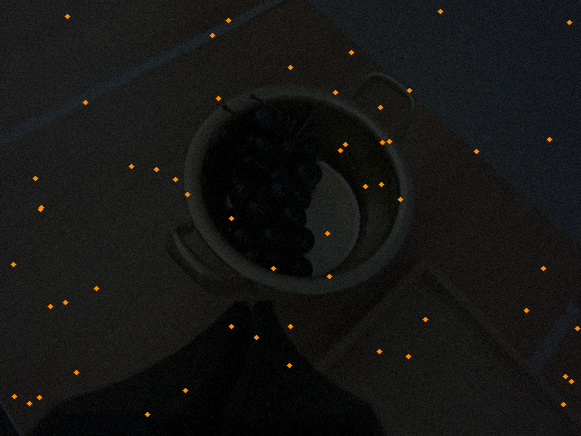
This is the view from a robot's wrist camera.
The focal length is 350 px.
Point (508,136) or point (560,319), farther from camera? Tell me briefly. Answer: Point (508,136) is deeper.
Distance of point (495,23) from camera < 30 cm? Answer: no
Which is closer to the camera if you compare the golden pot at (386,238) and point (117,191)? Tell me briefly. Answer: The golden pot at (386,238) is nearer the lens.
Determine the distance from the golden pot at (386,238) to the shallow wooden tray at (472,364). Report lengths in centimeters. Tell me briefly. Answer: Roughly 13 cm.
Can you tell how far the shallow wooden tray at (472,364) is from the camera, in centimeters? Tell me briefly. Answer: Maybe 28 cm.
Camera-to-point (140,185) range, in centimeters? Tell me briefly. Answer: Depth: 30 cm.
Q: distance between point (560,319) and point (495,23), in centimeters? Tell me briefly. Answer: Estimated: 37 cm.
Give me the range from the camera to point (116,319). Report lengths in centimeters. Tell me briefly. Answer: It's about 26 cm away.
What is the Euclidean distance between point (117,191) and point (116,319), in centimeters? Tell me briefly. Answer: ~11 cm
